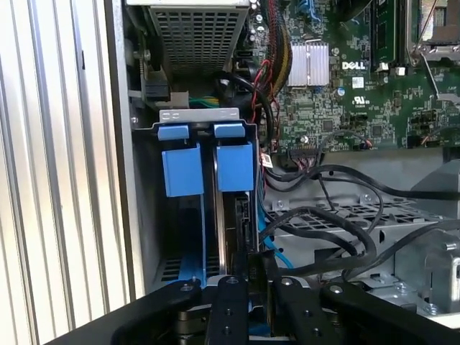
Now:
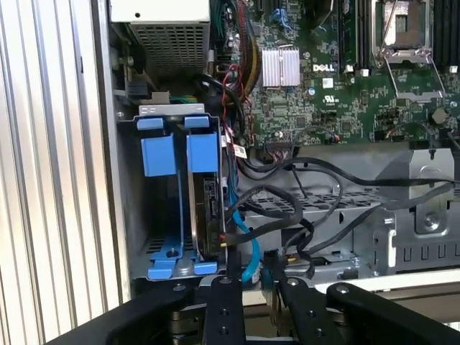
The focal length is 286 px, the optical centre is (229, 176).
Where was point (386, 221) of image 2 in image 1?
[448, 246]
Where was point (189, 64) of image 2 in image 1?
[209, 60]
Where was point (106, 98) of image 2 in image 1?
[120, 100]
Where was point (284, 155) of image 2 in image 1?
[309, 163]
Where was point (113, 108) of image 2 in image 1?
[128, 112]
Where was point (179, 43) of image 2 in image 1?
[204, 34]
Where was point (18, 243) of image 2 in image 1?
[11, 261]
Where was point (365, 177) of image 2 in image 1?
[398, 187]
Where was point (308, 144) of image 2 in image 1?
[336, 150]
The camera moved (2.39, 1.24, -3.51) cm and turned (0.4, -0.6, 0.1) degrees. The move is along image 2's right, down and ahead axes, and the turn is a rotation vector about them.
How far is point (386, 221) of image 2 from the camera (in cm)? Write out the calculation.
In image 1: (448, 246)
Lens distortion: small
With the camera's turn undone = (448, 246) rotated by (-0.4, 0.6, -0.1) degrees = (453, 248)
Disparity in x = 453 − 386 = 67 px
Pixels from centre = 453 − 229 = 224 px
Depth = (focal length × move right − pixels from centre × move ahead) ÷ disparity = (286 × 2.39 − 224 × (-3.51)) ÷ 67 = (683.54 − (-786.24)) ÷ 67 = 1469.78 ÷ 67 = 21.9 cm
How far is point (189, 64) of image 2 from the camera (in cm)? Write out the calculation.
In image 1: (209, 60)
Lens distortion: small
With the camera's turn undone = (209, 60) rotated by (-0.4, 0.6, -0.1) degrees = (212, 62)
Disparity in x = 212 − 189 = 23 px
Pixels from centre = 212 − 229 = -17 px
Depth = (focal length × move right − pixels from centre × move ahead) ÷ disparity = (286 × 2.39 − (-17) × (-3.51)) ÷ 23 = (683.54 − 59.67) ÷ 23 = 623.87 ÷ 23 = 27.1 cm
